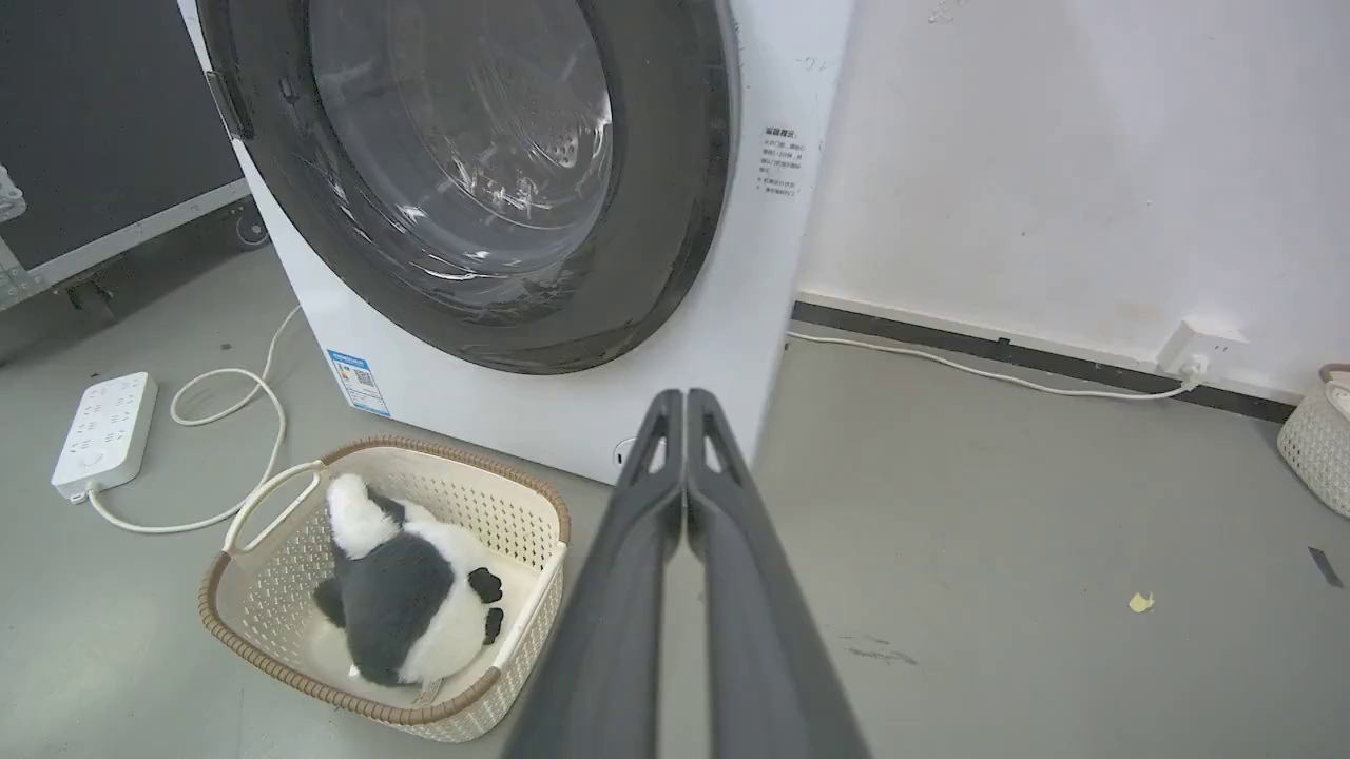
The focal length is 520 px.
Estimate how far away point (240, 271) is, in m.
1.153
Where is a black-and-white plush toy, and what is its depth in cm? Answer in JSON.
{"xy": [409, 588], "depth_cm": 47.1}
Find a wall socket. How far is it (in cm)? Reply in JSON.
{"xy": [1211, 341], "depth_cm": 82.2}
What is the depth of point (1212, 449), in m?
0.834
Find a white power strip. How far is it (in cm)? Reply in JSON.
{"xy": [105, 439], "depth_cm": 70.8}
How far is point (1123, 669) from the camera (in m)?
0.561
